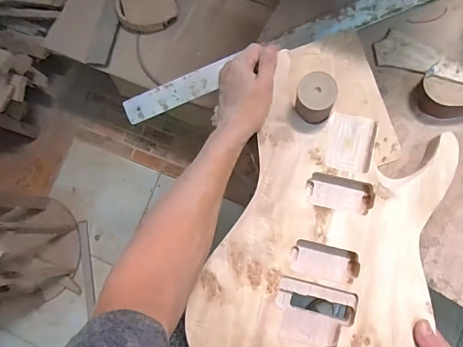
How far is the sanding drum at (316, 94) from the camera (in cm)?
45.4
